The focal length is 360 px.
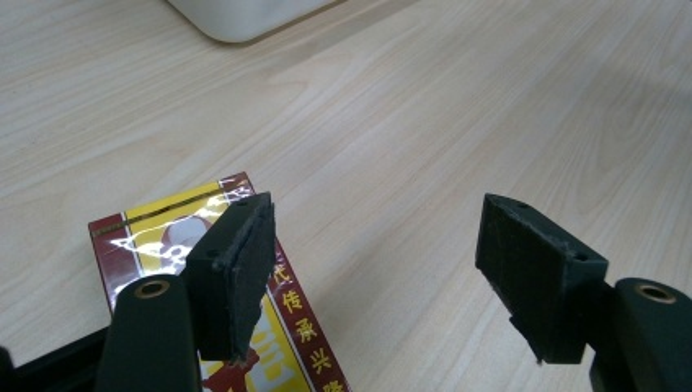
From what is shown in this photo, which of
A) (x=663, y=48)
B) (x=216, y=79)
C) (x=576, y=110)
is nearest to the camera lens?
(x=216, y=79)

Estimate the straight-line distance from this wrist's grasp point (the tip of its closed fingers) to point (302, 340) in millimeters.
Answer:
48

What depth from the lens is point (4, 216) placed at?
144 mm

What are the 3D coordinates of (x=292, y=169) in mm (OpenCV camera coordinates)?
(-27, -14, 181)

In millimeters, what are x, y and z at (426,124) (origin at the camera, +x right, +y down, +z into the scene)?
(48, -43, 213)

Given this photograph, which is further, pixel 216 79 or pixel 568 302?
pixel 216 79

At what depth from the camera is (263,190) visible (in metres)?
0.172

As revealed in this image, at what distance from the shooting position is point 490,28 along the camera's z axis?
27.5 cm

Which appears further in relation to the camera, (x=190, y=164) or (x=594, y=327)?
(x=190, y=164)

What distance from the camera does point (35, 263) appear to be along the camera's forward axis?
13.8 cm

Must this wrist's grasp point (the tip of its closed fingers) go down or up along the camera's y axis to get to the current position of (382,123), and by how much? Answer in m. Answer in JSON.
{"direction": "up", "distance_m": 0.050}

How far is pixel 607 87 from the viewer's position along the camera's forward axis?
267mm

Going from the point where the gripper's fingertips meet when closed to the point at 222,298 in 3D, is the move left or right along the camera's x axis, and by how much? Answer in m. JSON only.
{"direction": "left", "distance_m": 0.033}

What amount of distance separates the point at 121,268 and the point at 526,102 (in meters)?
0.250

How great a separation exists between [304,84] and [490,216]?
0.495 ft

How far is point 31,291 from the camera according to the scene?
13.3cm

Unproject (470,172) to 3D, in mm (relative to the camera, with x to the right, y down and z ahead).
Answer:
(71, -14, 202)

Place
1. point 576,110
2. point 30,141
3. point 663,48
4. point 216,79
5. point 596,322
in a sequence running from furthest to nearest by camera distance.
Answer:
point 663,48 > point 576,110 > point 216,79 > point 30,141 > point 596,322

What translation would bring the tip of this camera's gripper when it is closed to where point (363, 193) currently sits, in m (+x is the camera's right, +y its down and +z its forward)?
(-0.001, -0.009, 0.068)

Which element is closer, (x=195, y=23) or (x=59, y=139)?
(x=59, y=139)

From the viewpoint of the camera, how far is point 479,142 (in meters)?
0.214

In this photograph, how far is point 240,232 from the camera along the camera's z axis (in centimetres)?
7.9

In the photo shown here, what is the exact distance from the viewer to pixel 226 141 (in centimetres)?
18.2

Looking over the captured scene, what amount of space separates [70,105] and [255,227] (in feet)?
0.509

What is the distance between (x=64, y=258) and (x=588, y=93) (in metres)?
0.330

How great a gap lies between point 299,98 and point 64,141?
117 millimetres

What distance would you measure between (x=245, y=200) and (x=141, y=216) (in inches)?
2.33
